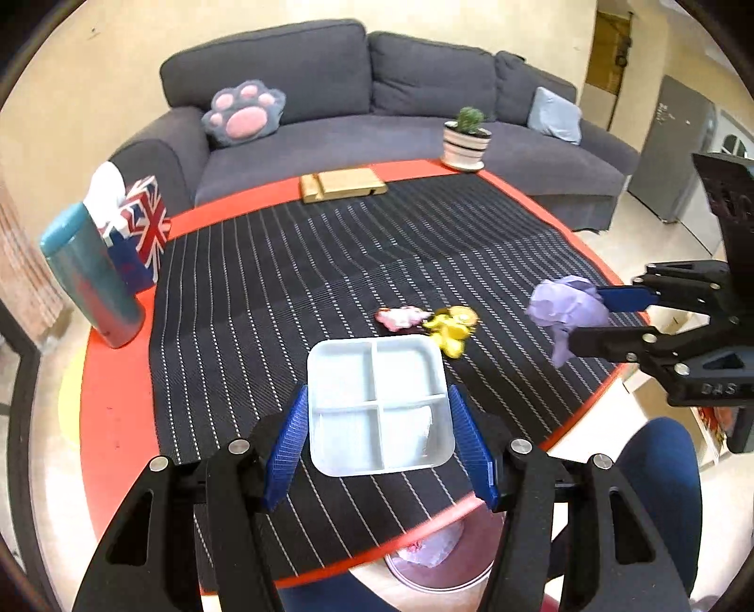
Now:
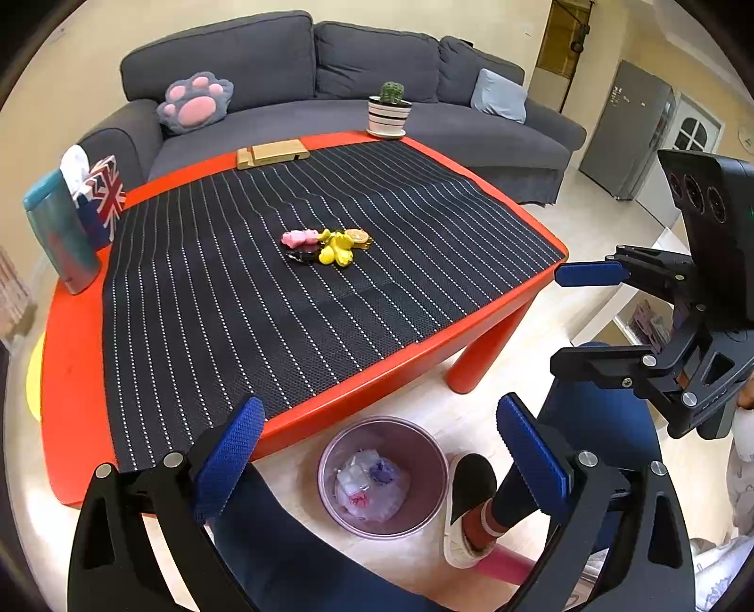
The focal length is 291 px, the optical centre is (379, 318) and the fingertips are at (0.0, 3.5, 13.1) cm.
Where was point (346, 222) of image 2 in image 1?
[446, 293]
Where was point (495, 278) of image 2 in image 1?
[594, 364]
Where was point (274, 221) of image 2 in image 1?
[362, 285]
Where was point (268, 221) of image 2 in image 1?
[354, 285]
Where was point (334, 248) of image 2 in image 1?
[445, 338]
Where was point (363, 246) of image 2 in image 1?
[470, 330]
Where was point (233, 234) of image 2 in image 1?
[312, 297]
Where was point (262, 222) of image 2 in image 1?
[347, 286]
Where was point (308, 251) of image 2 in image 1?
[411, 335]
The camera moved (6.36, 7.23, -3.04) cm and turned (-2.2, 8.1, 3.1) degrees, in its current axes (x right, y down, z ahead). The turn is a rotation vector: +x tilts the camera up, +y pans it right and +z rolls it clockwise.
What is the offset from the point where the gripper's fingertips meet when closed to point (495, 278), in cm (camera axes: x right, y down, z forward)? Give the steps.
In image 1: (594, 364)
Lens distortion: too large to triangulate
Depth ≈ 30.6 cm
Right of the camera ≈ 12.9 cm
Down from the camera ≈ -4.5 cm
From the fingertips = (right, down, depth) - fingertips = (12.9, -4.5, 30.6) - (0.0, 3.5, 13.1) = (12.9, -8.0, 17.5) cm
Would the fingertips close on that exact spot? no
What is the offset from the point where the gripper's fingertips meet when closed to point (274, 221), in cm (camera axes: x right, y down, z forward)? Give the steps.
In image 1: (362, 285)
Lens distortion: too large to triangulate
Depth ≈ 31.0 cm
Right of the camera ≈ -12.3 cm
Down from the camera ≈ -11.4 cm
From the fingertips = (right, down, depth) - fingertips = (-12.3, -11.4, 31.0) - (0.0, 3.5, 13.1) = (-12.3, -14.9, 17.9) cm
Would the fingertips close on that exact spot? no
